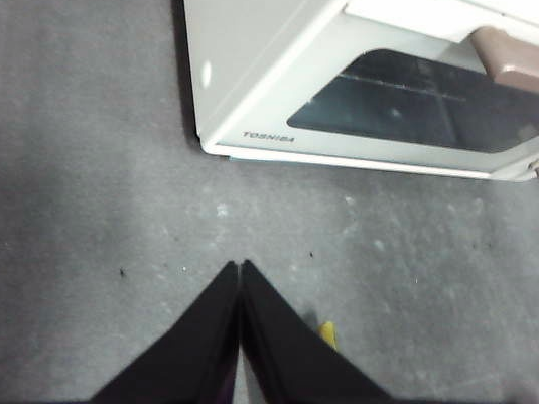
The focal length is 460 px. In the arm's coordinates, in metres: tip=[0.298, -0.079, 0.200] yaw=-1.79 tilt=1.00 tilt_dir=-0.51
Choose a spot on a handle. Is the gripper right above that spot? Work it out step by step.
Handle: at (518, 63)
Going straight down, the gripper lands at: (110, 374)
Gap right in the image ≈ 0.132 m
Gap up in the image ≈ 0.115 m
Image right, in the arm's axes = (cos(yaw), sin(yaw)) = (cos(-1.79), sin(-1.79)) = (-0.217, -0.976)
Image up, in the arm's axes = (-sin(yaw), cos(yaw)) = (0.976, -0.217)
Move = gap right · image right + gap up · image up = 0.132 · (-0.217, -0.976) + 0.115 · (0.976, -0.217) = (0.084, -0.154) m
New position = tip + move = (0.298, -0.079) + (0.084, -0.154) = (0.382, -0.233) m
Length of the move = √(0.084² + (-0.154)²) = 0.175 m
Lined up (within 0.02 m)? 0.175 ≥ 0.02, so no
